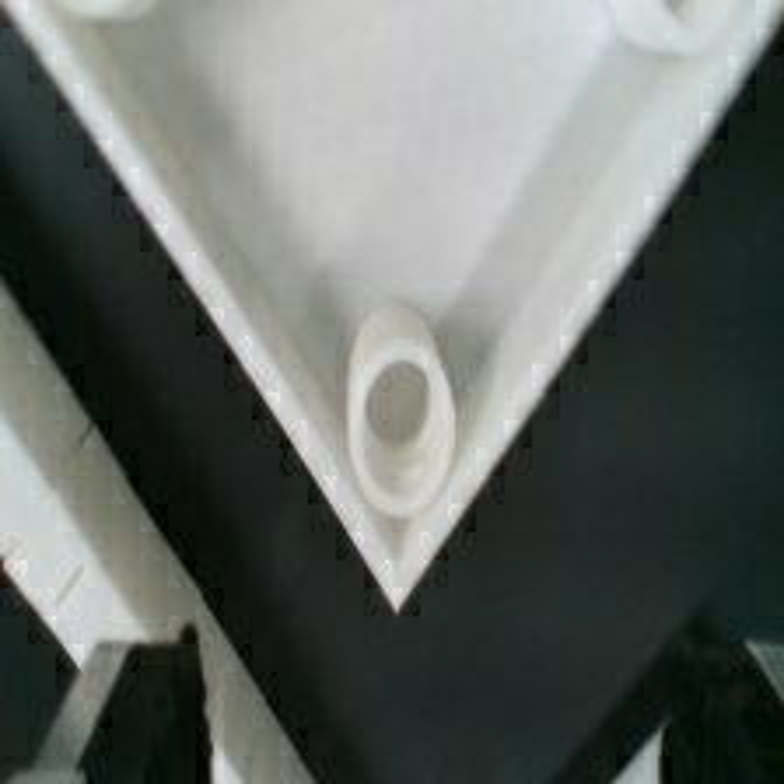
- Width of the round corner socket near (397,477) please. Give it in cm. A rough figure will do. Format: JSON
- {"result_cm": 3}
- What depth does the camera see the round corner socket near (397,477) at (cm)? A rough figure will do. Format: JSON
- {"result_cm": 18}
